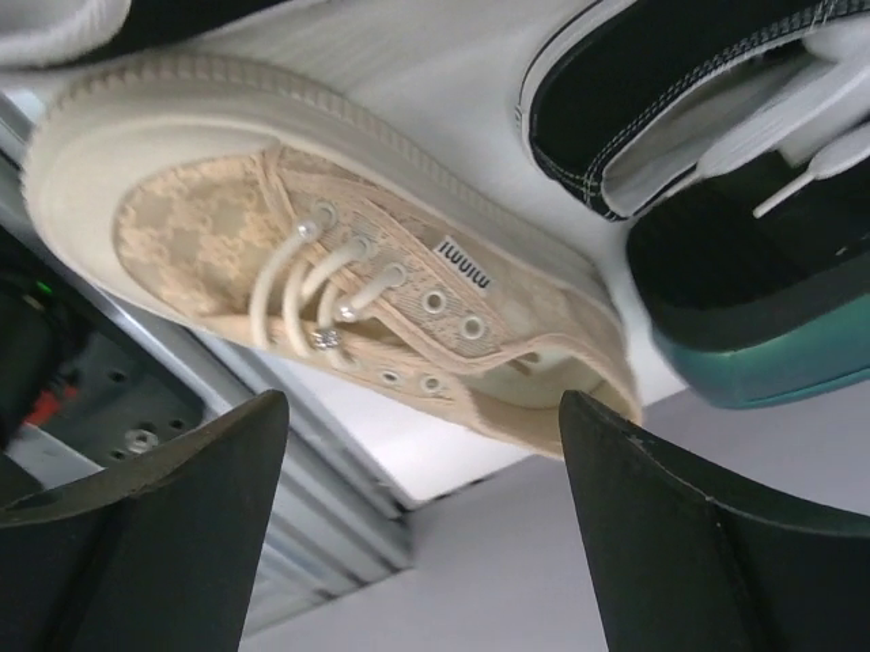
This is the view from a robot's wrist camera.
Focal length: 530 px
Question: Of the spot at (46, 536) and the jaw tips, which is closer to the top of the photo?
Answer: the jaw tips

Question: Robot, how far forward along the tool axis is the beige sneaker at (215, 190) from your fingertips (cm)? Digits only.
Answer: 6.4

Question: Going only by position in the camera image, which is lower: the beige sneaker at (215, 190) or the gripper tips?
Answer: the gripper tips

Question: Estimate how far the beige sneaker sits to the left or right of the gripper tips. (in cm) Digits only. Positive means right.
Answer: -6.7

